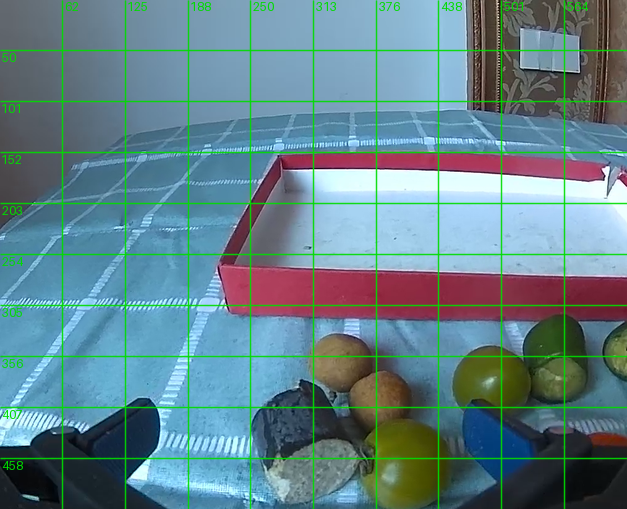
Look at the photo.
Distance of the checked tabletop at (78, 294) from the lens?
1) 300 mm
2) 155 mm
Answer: 1) 300 mm
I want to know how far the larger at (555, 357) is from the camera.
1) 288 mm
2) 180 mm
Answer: 2) 180 mm
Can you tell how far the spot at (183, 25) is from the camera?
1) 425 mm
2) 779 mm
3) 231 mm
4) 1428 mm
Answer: 2) 779 mm
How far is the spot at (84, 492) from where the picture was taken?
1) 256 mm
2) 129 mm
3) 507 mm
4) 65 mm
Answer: 4) 65 mm
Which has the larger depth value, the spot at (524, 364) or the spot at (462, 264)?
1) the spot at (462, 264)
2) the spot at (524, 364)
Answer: 1) the spot at (462, 264)
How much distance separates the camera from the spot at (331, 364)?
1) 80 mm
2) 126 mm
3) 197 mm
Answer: 3) 197 mm
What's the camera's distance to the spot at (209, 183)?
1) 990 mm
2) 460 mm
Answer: 2) 460 mm
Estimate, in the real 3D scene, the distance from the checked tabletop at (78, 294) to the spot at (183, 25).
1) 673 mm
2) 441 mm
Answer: 1) 673 mm
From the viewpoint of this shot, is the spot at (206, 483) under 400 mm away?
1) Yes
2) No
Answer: 1) Yes
